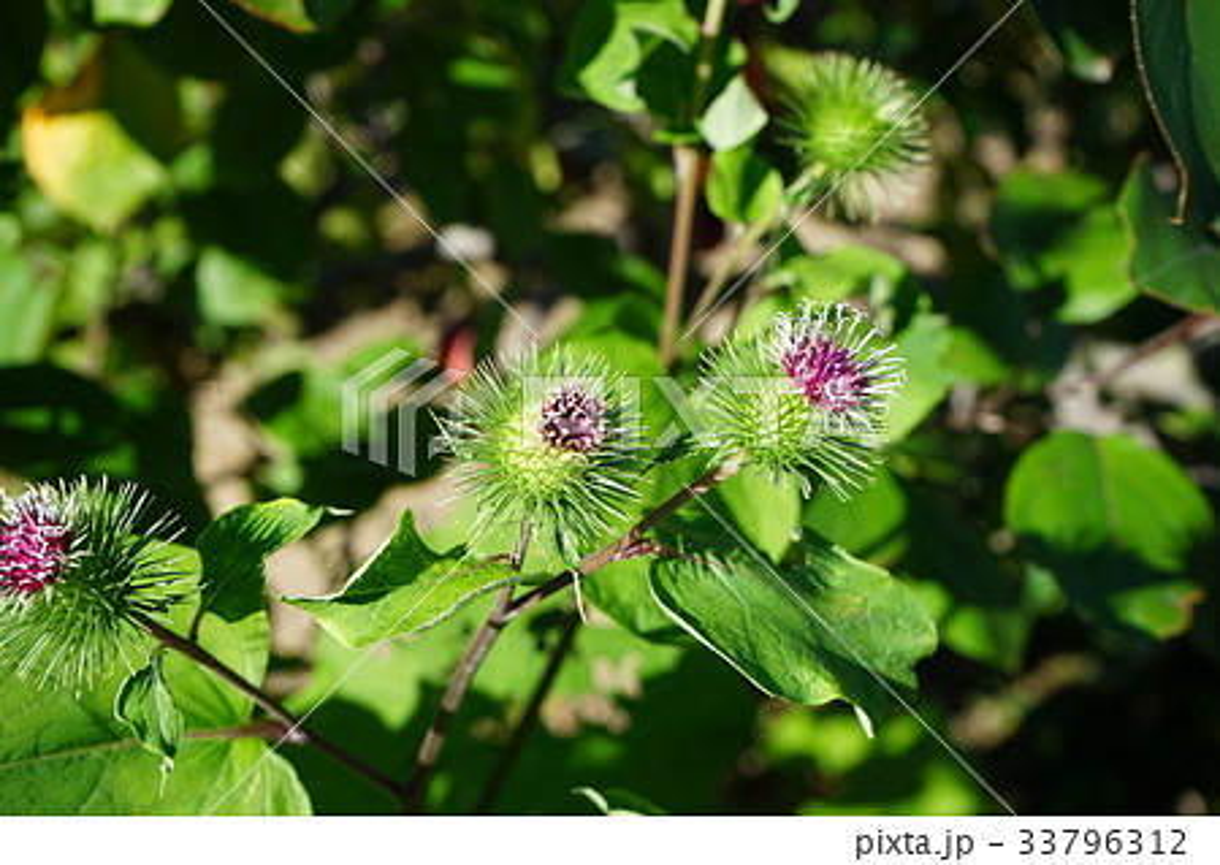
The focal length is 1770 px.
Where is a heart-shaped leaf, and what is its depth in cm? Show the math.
Location: (402, 589)
Endpoints: (288, 603), (505, 562)
Size in the image = √((505 - 288)² + (603 - 562)²) = 221 px
True size ≈ 3.5 cm
Depth = focal length × true size / size in the image = 1770 × 3.5 / 221 = 28.0 cm
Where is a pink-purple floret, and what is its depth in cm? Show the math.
Location: (828, 372)
Endpoints: (787, 351), (863, 399)
Size in the image = √((863 - 787)² + (399 - 351)²) = 90 px
True size ≈ 1.5 cm
Depth = focal length × true size / size in the image = 1770 × 1.5 / 90 = 29.5 cm
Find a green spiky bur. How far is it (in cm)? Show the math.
Location: (546, 454)
Endpoints: (483, 364), (603, 538)
Size in the image = √((603 - 483)² + (538 - 364)²) = 211 px
True size ≈ 3.6 cm
Depth = focal length × true size / size in the image = 1770 × 3.6 / 211 = 30.2 cm
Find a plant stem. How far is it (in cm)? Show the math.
Location: (527, 603)
Endpoints: (402, 809), (738, 454)
Size in the image = √((738 - 402)² + (809 - 454)²) = 489 px
True size ≈ 8.3 cm
Depth = focal length × true size / size in the image = 1770 × 8.3 / 489 = 30.0 cm
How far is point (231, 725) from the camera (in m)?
0.33
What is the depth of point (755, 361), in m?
0.32
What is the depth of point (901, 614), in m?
0.31
